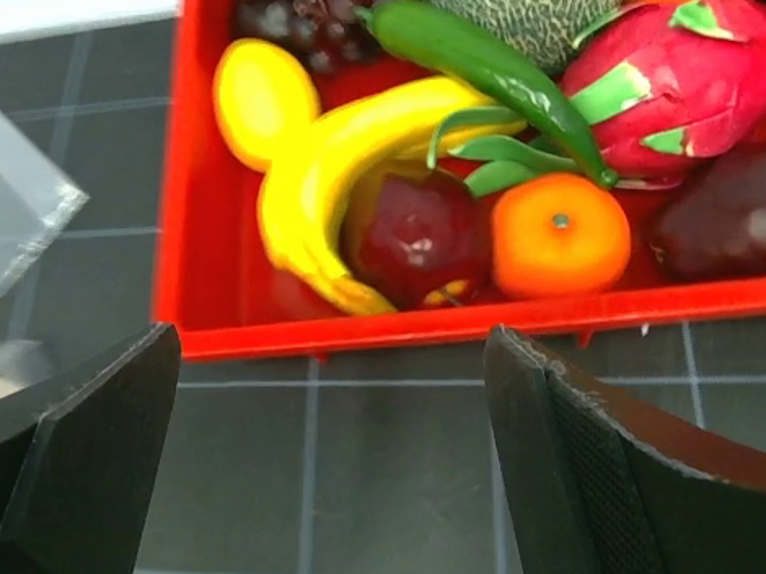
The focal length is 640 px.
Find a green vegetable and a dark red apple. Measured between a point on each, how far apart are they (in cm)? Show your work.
Green vegetable: at (414, 31), depth ≈ 34.1 cm
Dark red apple: at (414, 229), depth ≈ 32.1 cm
Difference in the image plane ≈ 10.7 cm
Depth difference = 34.1 - 32.1 = 2.0 cm
Straight-line distance = √(difference in the image plane² + depth difference²) = √(10.7² + 2.0²) = 10.9 cm
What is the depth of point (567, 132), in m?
0.313
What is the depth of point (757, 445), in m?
0.319
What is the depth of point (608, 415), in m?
0.091
